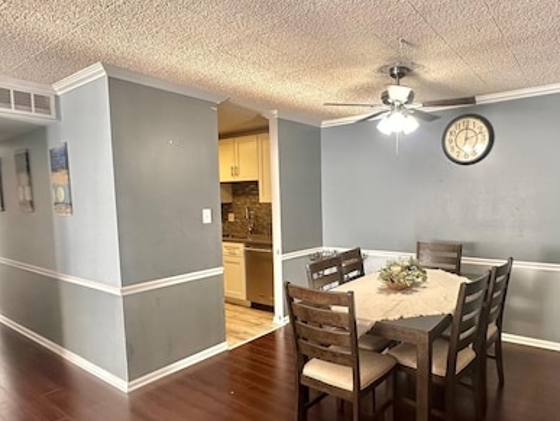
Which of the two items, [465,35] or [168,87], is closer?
[465,35]

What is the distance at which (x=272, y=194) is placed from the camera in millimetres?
4410

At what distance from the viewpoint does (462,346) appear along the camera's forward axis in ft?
6.49

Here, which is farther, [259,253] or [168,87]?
[259,253]

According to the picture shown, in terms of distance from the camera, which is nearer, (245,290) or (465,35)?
(465,35)

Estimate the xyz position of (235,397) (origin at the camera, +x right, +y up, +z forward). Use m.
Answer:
(-0.30, -1.37, 2.79)

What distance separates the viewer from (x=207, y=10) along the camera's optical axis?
80.6 inches

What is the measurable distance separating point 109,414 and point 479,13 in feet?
11.0

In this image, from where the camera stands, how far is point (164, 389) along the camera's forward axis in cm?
300

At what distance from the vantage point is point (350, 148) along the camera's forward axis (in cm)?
453

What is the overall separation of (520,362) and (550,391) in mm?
473

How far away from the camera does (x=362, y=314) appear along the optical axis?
2089 millimetres

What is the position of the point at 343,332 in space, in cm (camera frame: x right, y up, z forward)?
(35, -65, 197)

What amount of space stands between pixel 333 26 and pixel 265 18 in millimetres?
372

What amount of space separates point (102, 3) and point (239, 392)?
8.40ft

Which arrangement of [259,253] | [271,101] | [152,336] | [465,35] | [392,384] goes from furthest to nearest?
1. [259,253]
2. [271,101]
3. [152,336]
4. [392,384]
5. [465,35]

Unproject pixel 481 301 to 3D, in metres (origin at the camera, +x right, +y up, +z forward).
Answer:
(1.20, -0.54, 2.08)

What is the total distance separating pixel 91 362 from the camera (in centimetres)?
340

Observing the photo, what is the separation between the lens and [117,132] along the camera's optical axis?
302 centimetres

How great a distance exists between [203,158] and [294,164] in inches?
50.3

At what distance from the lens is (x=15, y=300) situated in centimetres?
460

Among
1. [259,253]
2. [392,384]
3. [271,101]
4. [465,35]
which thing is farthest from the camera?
[259,253]

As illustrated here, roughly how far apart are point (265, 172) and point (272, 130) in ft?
2.28
